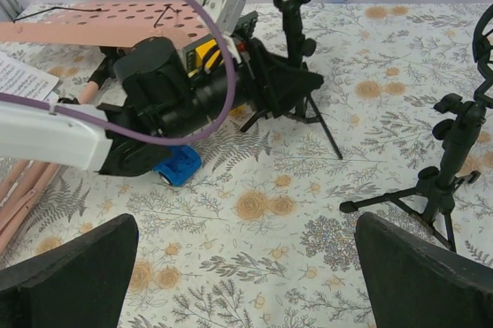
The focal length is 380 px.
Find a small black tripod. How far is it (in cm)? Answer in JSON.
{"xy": [458, 130], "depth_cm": 31.0}
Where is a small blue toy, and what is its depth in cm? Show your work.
Pixel: (177, 169)
Opposite edges: (164, 178), (192, 149)
Span in pixels = √((192 − 164)² + (178 − 149)²) = 40 px
Actual span ≈ 5.8 cm
Depth = focal length × actual span ÷ span in pixels = 380 × 5.8 ÷ 40 = 55.1 cm
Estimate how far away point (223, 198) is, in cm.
52.9
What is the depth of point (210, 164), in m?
0.57
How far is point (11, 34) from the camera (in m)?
0.70
